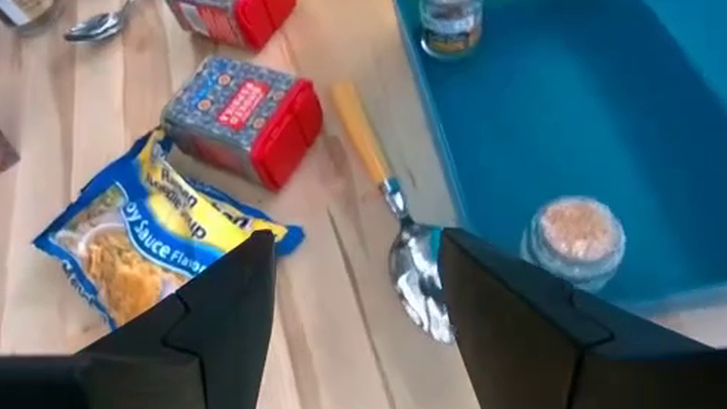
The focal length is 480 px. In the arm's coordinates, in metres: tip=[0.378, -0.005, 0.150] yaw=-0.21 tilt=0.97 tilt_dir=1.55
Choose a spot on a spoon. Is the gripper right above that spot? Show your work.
Spoon: at (414, 263)
Going straight down, the gripper lands at: (429, 385)
Error right in the image ~ -0.001 m
Error up in the image ~ 0.061 m
Image right, in the arm's axes = (cos(yaw), sin(yaw)) = (cos(-0.21), sin(-0.21)) = (0.978, -0.208)
Image up, in the arm's axes = (-sin(yaw), cos(yaw)) = (0.208, 0.978)
Move = error right * image right + error up * image up = -0.001 * (0.978, -0.208) + 0.061 * (0.208, 0.978) = (0.012, 0.060) m
Target = tip + move = (0.378, -0.005) + (0.012, 0.060) = (0.390, 0.055) m
Distance to move = sqrt(0.012**2 + 0.060**2) = 0.061 m
Lined up (within 0.02 m)? 0.061 >= 0.02, so no
